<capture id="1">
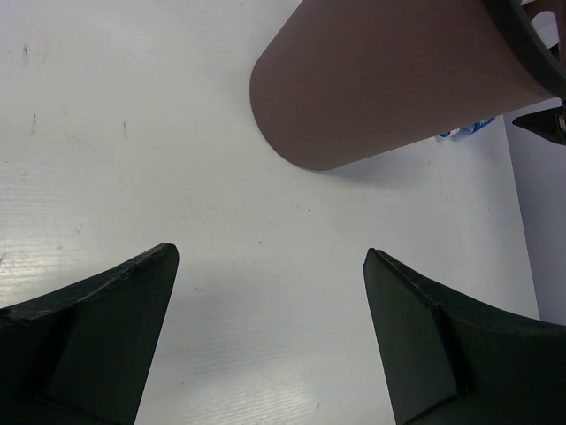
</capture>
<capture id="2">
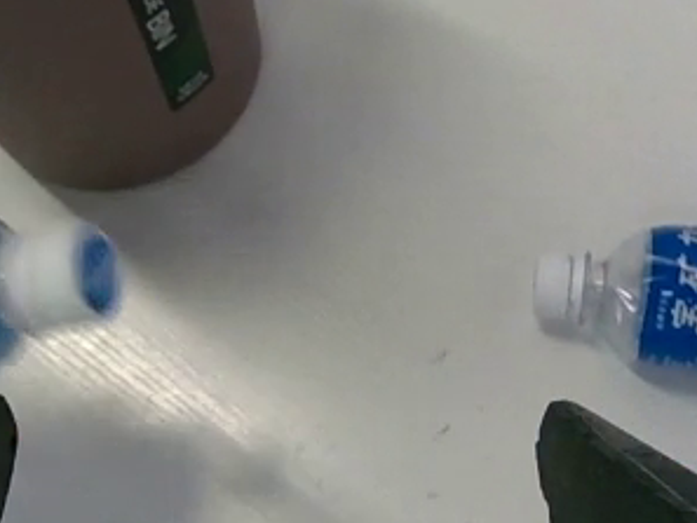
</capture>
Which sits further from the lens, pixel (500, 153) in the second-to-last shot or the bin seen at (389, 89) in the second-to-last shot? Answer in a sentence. Comparing the bin seen at (389, 89) in the second-to-last shot with pixel (500, 153) in the second-to-last shot, the object at greater depth is pixel (500, 153) in the second-to-last shot.
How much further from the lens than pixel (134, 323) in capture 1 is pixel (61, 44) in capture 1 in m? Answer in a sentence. The camera's distance to pixel (61, 44) in capture 1 is greater than its distance to pixel (134, 323) in capture 1 by 0.169 meters.
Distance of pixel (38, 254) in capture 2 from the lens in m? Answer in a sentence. The depth at pixel (38, 254) in capture 2 is 0.258 meters.
